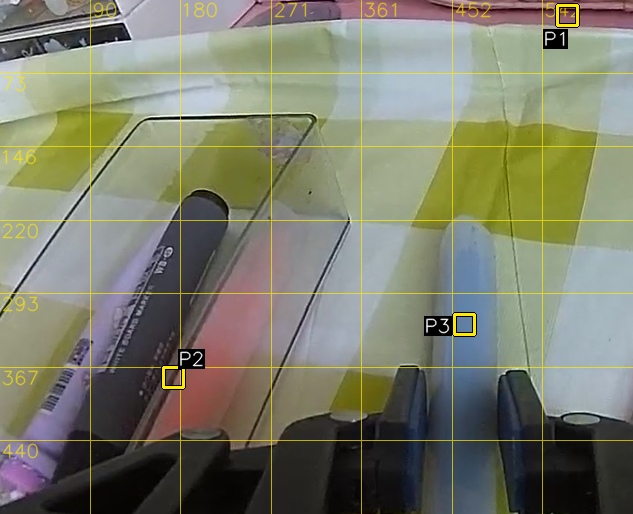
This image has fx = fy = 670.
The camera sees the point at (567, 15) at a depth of 0.27 m.
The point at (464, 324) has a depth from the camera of 0.16 m.
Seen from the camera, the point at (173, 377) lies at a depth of 0.20 m.
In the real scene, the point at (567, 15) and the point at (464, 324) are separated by 0.18 m, point to point.
